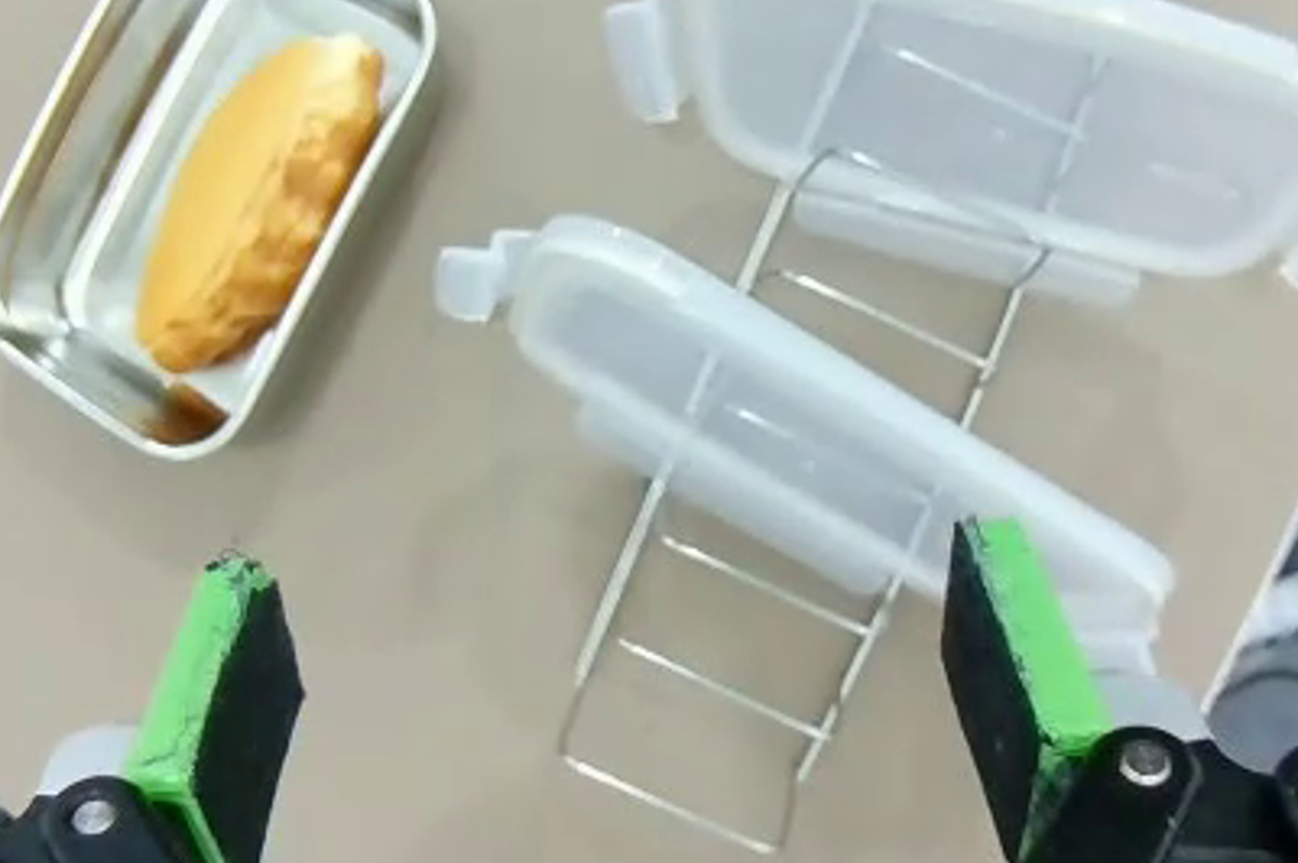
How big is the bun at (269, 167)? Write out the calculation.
Real size: about 14.2 cm
Opposite edges: (164, 368), (341, 32)
Size in the image = sqrt((341 - 164)^2 + (368 - 32)^2) = 380 px
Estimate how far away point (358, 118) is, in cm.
41.3
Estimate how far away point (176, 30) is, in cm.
45.9
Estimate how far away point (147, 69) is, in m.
0.454
